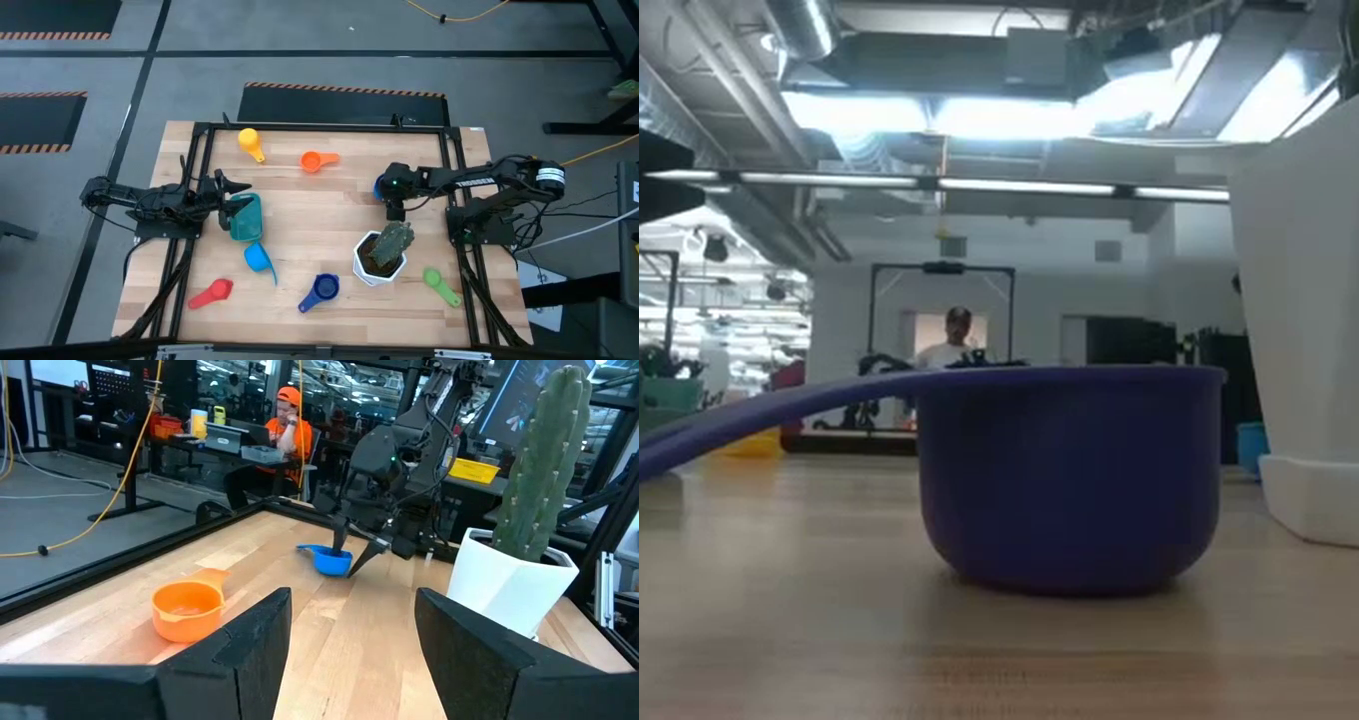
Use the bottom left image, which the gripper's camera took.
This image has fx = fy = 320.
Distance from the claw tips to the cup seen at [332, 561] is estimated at forty-three centimetres.
